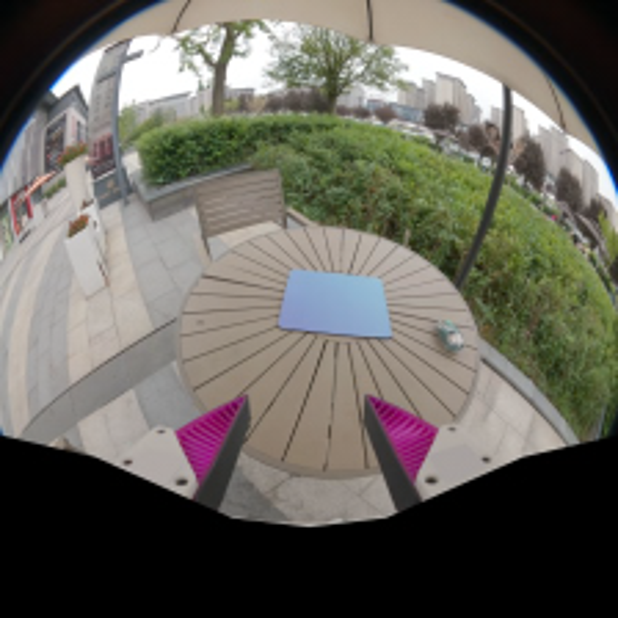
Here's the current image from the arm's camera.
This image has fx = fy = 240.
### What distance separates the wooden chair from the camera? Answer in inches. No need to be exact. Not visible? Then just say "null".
44 inches

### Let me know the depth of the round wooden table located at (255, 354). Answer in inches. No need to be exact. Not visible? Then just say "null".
19 inches

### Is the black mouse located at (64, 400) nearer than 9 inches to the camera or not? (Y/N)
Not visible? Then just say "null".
null

